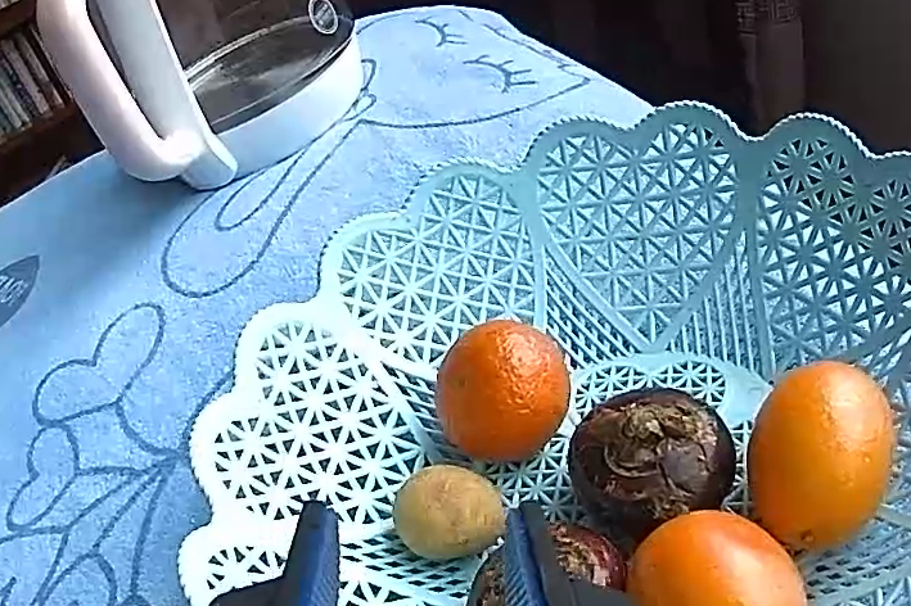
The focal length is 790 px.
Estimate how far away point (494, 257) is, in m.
0.26
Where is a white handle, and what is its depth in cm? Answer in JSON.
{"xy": [154, 157], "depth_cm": 38.3}
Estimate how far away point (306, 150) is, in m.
0.43
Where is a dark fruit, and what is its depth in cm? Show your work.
Location: (648, 458)
Edges: (573, 487), (727, 428)
Apparent size = √((727 − 573)² + (487 − 428)²) = 165 px
True size ≈ 4.1 cm
Distance = focal length × true size / apparent size = 790 × 4.1 / 165 = 19.6 cm
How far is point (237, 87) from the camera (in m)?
0.42
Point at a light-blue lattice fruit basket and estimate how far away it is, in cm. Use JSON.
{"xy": [676, 249], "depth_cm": 24.1}
